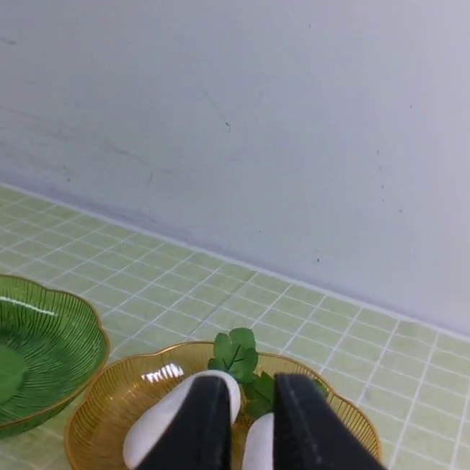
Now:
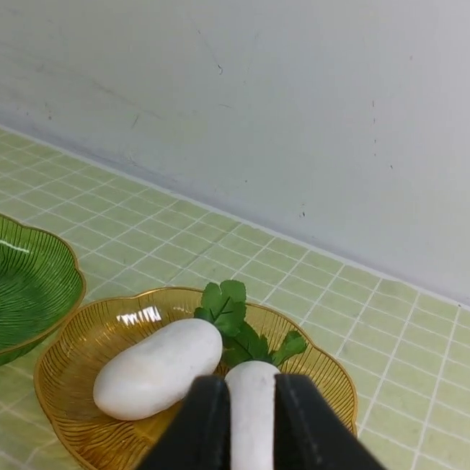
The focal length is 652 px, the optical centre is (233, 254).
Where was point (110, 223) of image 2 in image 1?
[131, 280]
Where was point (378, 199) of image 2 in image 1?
[390, 242]
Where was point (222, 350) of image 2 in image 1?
[243, 401]
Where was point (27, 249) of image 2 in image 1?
[52, 311]
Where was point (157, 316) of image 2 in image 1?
[180, 371]
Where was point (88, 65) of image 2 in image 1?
[103, 128]
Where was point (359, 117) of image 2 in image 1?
[366, 165]
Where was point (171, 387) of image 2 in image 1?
hidden
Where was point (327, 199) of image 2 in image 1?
[340, 245]
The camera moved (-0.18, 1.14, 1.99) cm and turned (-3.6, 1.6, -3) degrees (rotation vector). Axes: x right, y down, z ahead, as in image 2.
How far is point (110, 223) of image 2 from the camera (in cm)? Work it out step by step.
Same point in image 1: (131, 280)
Lens distortion: small
With the camera's turn undone = (131, 280) rotated by (3.6, -1.6, 3) degrees = (112, 233)
Parallax in y = 233 - 223 = 10 px
Pixels from centre = 233 - 254 = -21 px
Depth = (focal length * move down - pixels from centre * move ahead) / parallax = (652 * 1.14 - (-21) * 1.99) / 10 = (743.28 - (-41.79)) / 10 = 785.07 / 10 = 78.5 cm
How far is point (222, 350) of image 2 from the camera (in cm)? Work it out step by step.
Same point in image 1: (243, 401)
Lens distortion: small
With the camera's turn undone = (243, 401) rotated by (3.6, -1.6, 3) degrees = (218, 358)
Parallax in y = 358 - 350 = 8 px, too small to triangulate
Estimated depth ~ 57.3 cm
